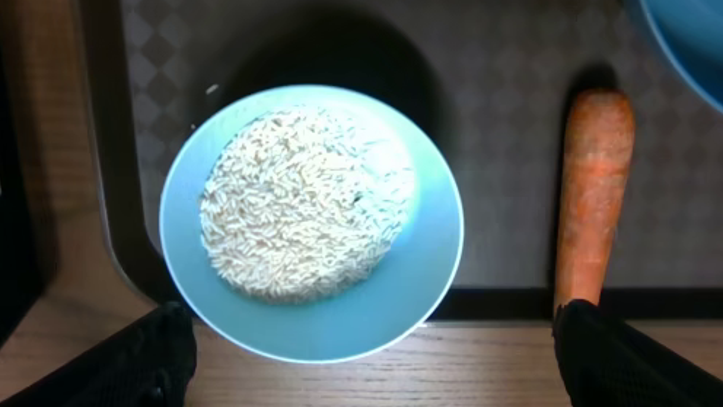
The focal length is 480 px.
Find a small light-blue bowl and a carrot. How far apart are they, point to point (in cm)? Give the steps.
Small light-blue bowl: at (327, 331), depth: about 21.3 cm
Carrot: at (602, 127), depth: about 19.9 cm
Difference in the image plane: about 14.9 cm
Depth difference = 21.3 - 19.9 = 1.4 cm
Straight-line distance = sqrt(difference in the image plane^2 + depth difference^2) = sqrt(14.9^2 + 1.4^2) = 15.0 cm
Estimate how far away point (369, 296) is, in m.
0.223
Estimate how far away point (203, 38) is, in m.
0.209
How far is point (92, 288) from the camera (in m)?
0.244
